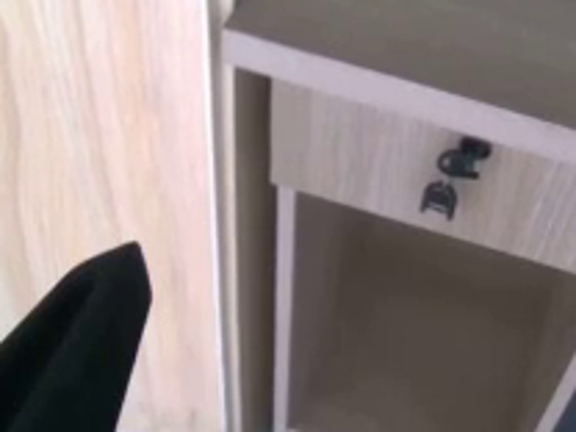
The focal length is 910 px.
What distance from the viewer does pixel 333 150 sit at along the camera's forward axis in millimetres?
659

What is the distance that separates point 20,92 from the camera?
2.314 ft

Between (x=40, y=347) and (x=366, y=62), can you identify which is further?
(x=366, y=62)

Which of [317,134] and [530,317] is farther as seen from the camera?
[530,317]

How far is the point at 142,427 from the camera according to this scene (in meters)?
1.033

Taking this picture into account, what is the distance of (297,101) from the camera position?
63.5 centimetres

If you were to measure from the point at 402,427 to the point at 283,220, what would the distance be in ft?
1.259

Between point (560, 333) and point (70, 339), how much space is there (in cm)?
79.0

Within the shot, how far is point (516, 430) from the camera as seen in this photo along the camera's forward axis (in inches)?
38.86

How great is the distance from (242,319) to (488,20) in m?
0.367

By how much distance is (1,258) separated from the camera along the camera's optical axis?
86.9cm

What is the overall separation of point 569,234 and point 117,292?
1.848 ft

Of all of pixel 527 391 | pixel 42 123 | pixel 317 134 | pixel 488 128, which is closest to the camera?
pixel 488 128

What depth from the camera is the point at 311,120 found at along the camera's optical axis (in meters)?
0.644

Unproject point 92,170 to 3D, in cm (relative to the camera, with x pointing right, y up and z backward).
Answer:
(-14.9, 3.3, -74.2)

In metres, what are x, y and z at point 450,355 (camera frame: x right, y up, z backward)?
(0.199, -0.172, -1.092)

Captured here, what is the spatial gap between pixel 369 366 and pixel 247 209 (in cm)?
39.6

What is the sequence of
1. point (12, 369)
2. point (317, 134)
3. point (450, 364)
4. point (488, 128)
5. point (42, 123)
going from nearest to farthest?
point (12, 369), point (488, 128), point (317, 134), point (42, 123), point (450, 364)

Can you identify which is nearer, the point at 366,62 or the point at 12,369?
the point at 12,369

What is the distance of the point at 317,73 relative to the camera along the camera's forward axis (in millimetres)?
601

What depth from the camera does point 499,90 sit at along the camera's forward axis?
58.2 cm

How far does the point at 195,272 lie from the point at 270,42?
0.856ft

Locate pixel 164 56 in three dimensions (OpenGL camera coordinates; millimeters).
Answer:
(-79, 104, -635)
